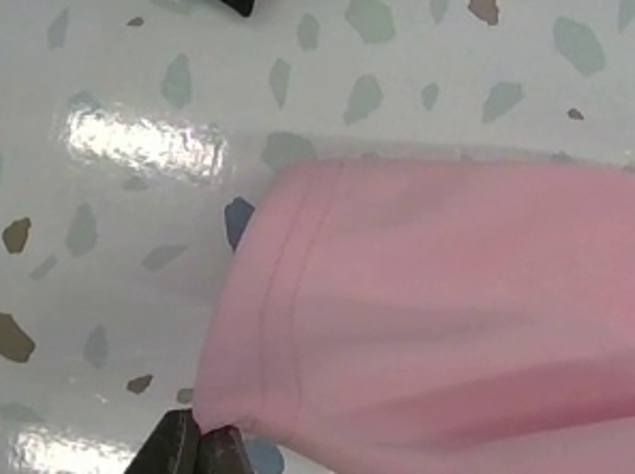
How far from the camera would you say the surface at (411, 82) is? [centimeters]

about 27 centimeters

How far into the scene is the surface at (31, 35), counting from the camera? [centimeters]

about 27 centimeters

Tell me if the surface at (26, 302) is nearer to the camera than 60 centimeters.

yes

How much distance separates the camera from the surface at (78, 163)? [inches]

about 11 inches

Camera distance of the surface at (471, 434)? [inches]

about 10 inches

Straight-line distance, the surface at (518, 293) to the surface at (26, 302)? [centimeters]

about 16 centimeters

